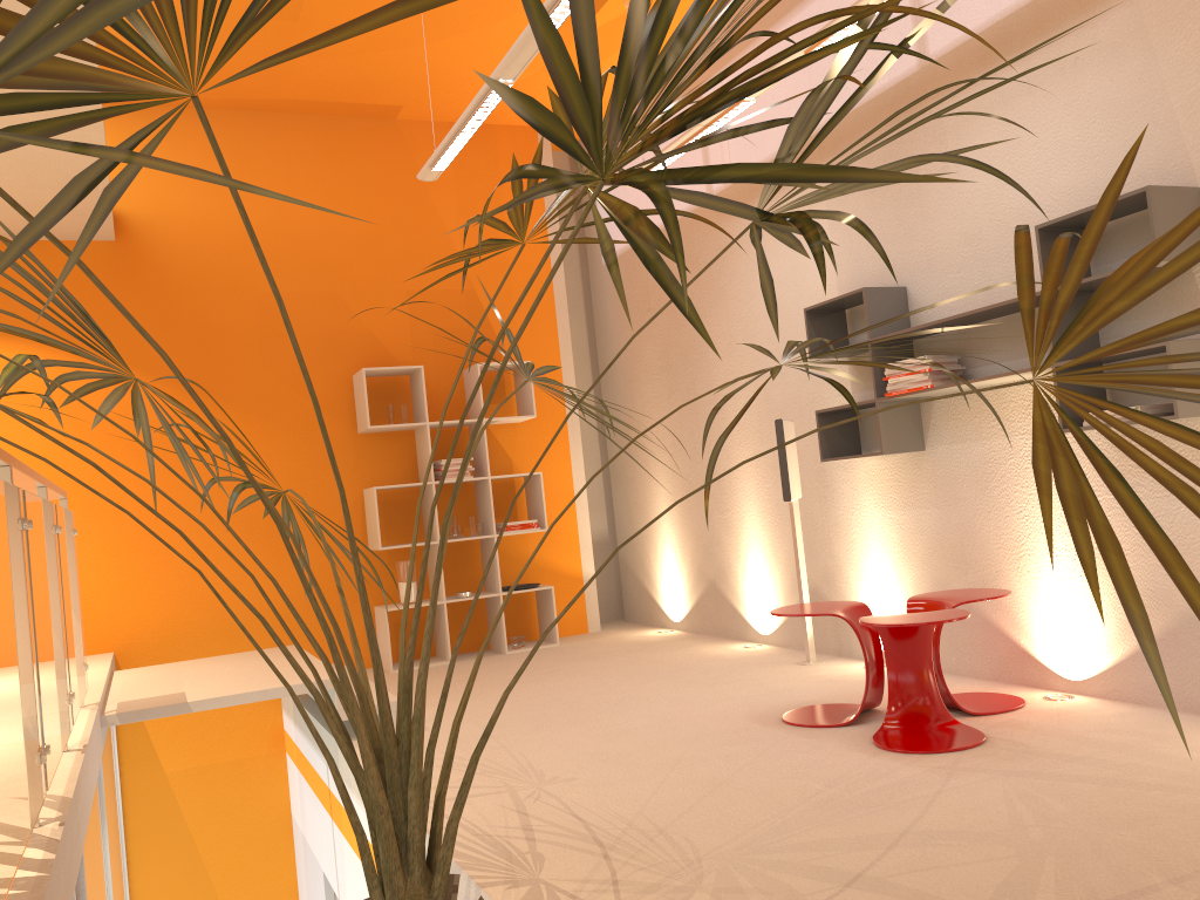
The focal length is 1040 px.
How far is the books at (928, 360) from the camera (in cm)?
467.9
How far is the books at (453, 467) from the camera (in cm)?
716.5
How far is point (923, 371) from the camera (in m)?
4.669
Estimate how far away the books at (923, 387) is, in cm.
466.6
